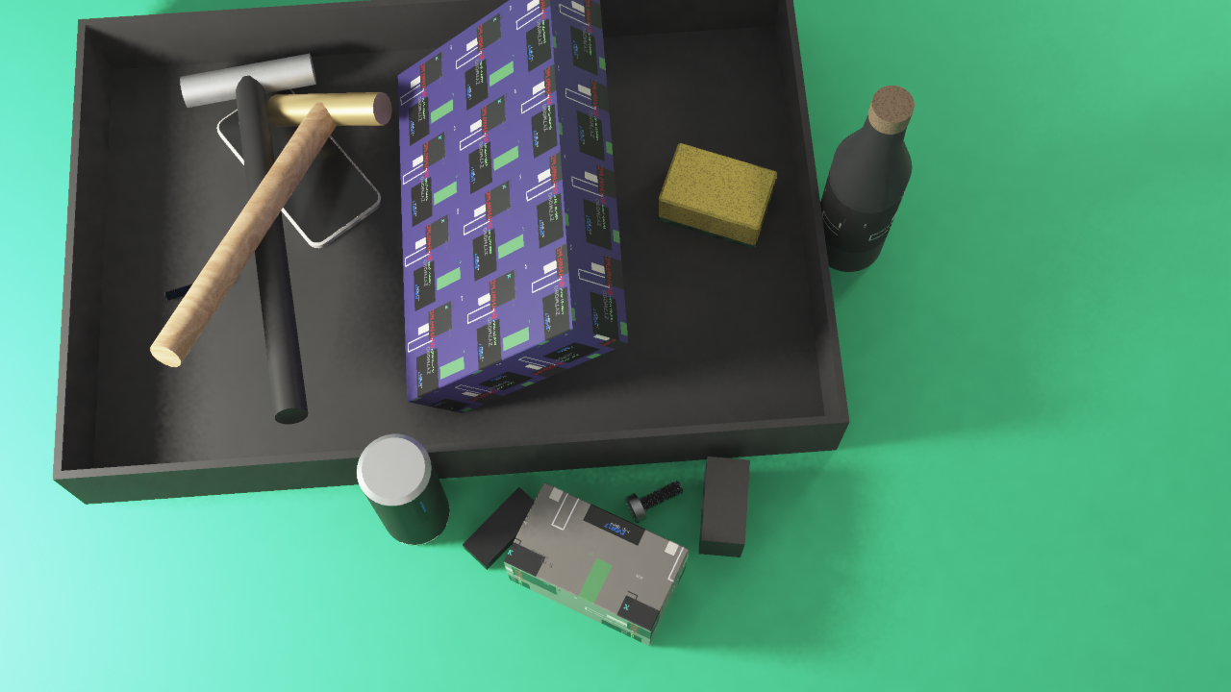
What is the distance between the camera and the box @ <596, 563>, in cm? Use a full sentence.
Looking through the camera, the box @ <596, 563> is about 112.2 centimetres away.
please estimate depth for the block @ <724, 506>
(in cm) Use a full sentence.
The block @ <724, 506> is at a depth of 115.8 centimetres.
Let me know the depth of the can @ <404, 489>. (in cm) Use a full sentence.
The estimated depth of the can @ <404, 489> from the camera is 107.4 centimetres.
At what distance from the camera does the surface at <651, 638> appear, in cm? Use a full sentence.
The range from the camera to the surface at <651, 638> is 115.2 centimetres.
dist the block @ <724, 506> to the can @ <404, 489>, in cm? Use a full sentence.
The direct distance between the block @ <724, 506> and the can @ <404, 489> works out to 24.8 centimetres.
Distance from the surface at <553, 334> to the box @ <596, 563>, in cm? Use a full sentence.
From the box @ <596, 563> to the surface at <553, 334> it is 17.5 centimetres.
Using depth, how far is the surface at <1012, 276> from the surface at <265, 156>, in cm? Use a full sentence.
Measured in 3D, the distance from the surface at <1012, 276> to the surface at <265, 156> is 62.7 centimetres.
